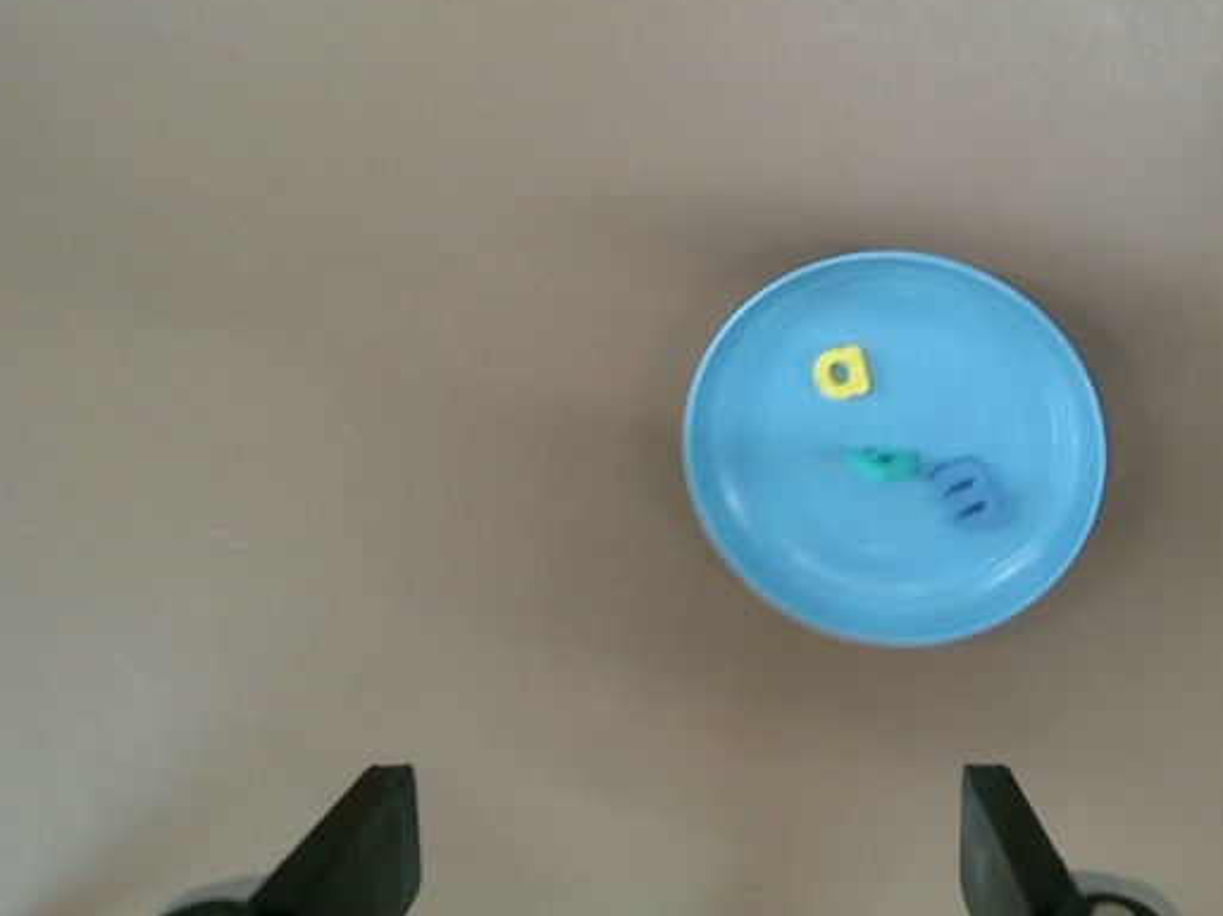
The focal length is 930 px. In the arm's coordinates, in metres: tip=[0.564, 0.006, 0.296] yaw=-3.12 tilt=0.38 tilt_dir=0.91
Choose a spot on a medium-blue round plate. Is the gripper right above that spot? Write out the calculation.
Medium-blue round plate: at (864, 556)
Spot straight below the gripper: (886, 335)
Error right in the image ≈ -0.005 m
Error up in the image ≈ -0.115 m
Image right, in the arm's axes = (cos(yaw), sin(yaw)) = (cos(-3.12), sin(-3.12)) = (-1.000, -0.022)
Image up, in the arm's axes = (-sin(yaw), cos(yaw)) = (0.022, -1.000)
Move = error right × image right + error up × image up = -0.005 × (-1.000, -0.022) + (-0.115) × (0.022, -1.000) = (0.002, 0.115) m
Target = tip + move = (0.564, 0.006) + (0.002, 0.115) = (0.566, 0.121) m
Length of the move = √(0.002² + 0.115²) = 0.115 m
Lined up (within 0.02 m)? 0.115 ≥ 0.02, so no
